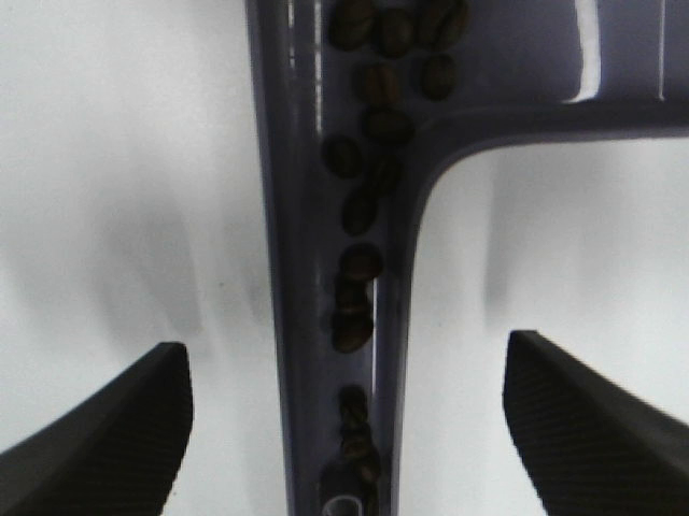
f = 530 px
Given the surface at <271, 498> and the surface at <23, 318>, return the one closer to the camera.
=> Going with the surface at <23, 318>.
Work out how far the surface at <20, 413> is from the camera's viewpoint. In inches, please.
=> Close to 5.7 in.
Tell me how far it is between the surface at <23, 318> and the surface at <20, 413>. In inches, please.
=> 1.2 in or so.
Check if the surface at <156, 330> is closer to camera than the surface at <256, 477>. Write 1 for yes and 0 for no.
=> 1
Tell me the distance from the viewpoint to the surface at <644, 170>. In inches, please.
=> Around 4.7 in.
